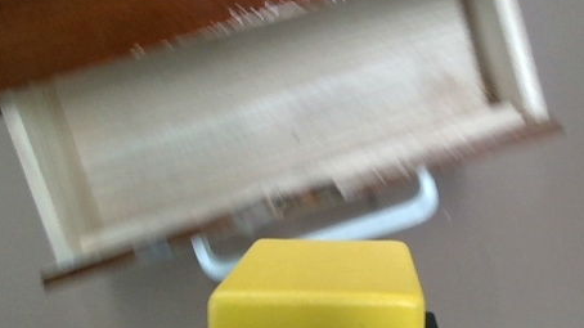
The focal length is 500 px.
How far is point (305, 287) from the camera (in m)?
0.119
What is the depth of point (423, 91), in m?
0.366
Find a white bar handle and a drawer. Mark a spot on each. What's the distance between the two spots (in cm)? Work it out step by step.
White bar handle: at (400, 216), depth ≈ 33.2 cm
Drawer: at (162, 143), depth ≈ 35.4 cm
Difference across the image ≈ 17.5 cm
Depth difference = 35.4 - 33.2 = 2.2 cm
Straight-line distance = √(difference across the image² + depth difference²) = √(17.5² + 2.2²) = 17.6 cm
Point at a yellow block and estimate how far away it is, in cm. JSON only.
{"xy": [317, 322], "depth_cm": 11.4}
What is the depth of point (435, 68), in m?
0.365
